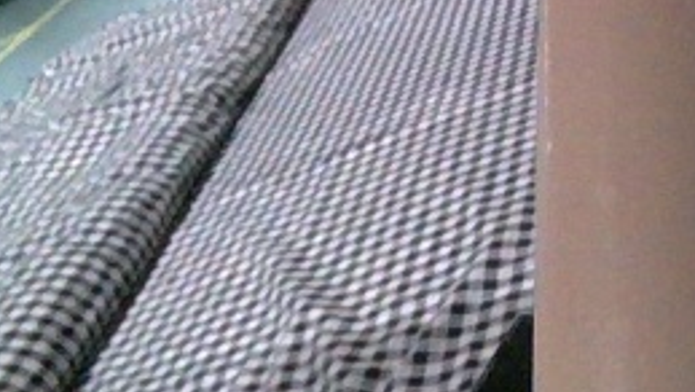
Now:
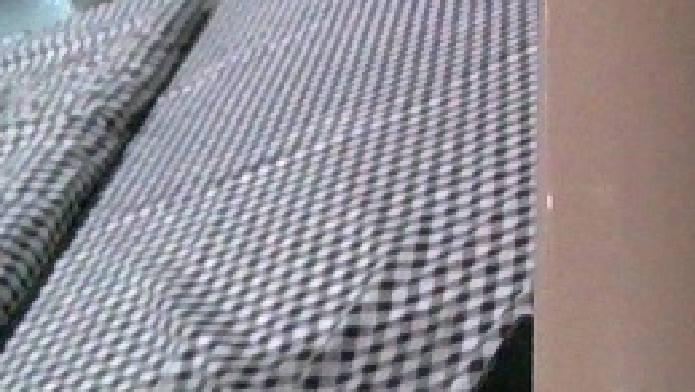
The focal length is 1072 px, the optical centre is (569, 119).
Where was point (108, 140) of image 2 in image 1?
[220, 117]
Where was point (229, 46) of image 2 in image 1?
[333, 25]
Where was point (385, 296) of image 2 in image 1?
[490, 274]
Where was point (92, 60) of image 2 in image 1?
[203, 38]
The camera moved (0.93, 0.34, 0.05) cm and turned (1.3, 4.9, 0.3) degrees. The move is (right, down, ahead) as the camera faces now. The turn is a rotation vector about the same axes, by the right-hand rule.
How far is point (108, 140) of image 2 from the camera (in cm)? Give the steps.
Same point in image 1: (220, 117)
Lens distortion: small
Corrected for the turn = (220, 117) rotated by (-1.3, -4.9, -0.3) degrees = (115, 144)
Disparity in x = 115 - 108 = 7 px, too small to triangulate
Estimated depth ~ 127.3 cm
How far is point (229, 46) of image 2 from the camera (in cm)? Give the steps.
Same point in image 1: (333, 25)
Lens distortion: small
Corrected for the turn = (333, 25) rotated by (-1.3, -4.9, -0.3) degrees = (235, 49)
Disparity in x = 235 - 229 = 6 px, too small to triangulate
Estimated depth ~ 148.3 cm
